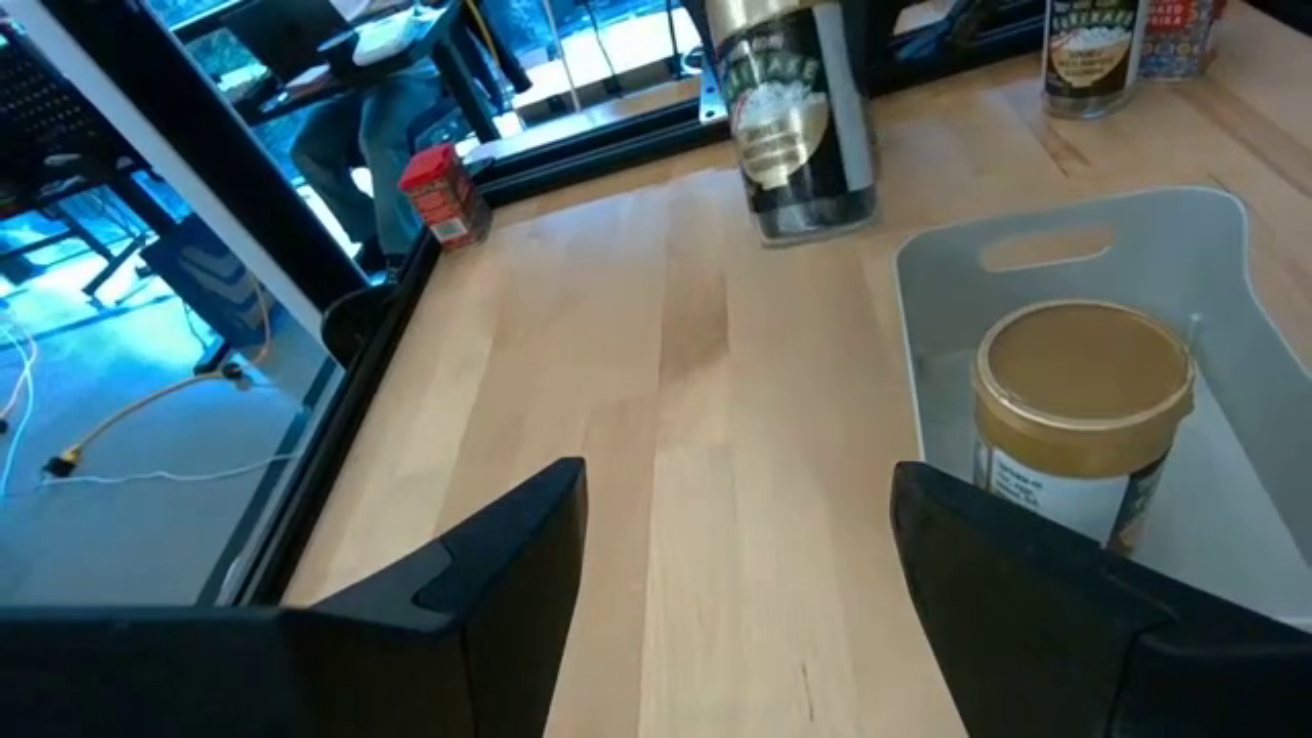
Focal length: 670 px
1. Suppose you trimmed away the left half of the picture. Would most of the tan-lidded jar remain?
yes
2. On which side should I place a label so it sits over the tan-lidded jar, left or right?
right
